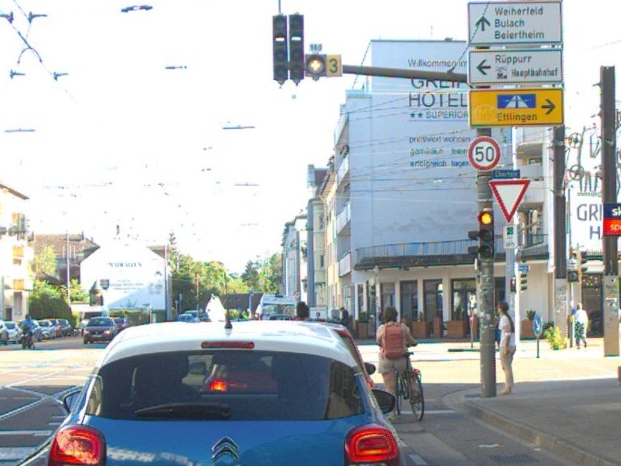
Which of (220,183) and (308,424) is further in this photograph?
(220,183)

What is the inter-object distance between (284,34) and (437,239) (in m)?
51.7

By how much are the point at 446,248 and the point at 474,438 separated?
57.8m

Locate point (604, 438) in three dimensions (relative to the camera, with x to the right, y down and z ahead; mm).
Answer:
(3296, 2193, 14519)

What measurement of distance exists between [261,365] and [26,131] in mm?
64987

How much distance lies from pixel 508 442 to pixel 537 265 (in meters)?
52.1

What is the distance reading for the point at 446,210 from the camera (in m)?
74.3

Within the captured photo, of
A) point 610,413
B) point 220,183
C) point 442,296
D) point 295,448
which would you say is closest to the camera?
point 295,448

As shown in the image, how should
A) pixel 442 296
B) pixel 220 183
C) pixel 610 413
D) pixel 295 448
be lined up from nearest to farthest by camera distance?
1. pixel 295 448
2. pixel 610 413
3. pixel 220 183
4. pixel 442 296

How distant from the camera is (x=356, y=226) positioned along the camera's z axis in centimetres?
7426

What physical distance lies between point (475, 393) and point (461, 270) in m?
45.1

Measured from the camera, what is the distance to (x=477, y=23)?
23.4 m

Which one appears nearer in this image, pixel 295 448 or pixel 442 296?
pixel 295 448

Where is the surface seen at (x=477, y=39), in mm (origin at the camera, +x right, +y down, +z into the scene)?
(2952, -3250, 23375)

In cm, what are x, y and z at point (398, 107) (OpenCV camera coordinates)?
(497, -668, 7443)

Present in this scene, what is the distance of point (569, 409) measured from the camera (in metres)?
18.5

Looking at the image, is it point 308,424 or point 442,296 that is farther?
point 442,296

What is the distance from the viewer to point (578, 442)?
1421 cm

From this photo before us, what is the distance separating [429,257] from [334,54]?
2013 inches

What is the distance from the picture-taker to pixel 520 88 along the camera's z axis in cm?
2330

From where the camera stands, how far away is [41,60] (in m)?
21.2

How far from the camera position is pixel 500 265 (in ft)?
223

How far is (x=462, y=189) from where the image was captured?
74461 mm
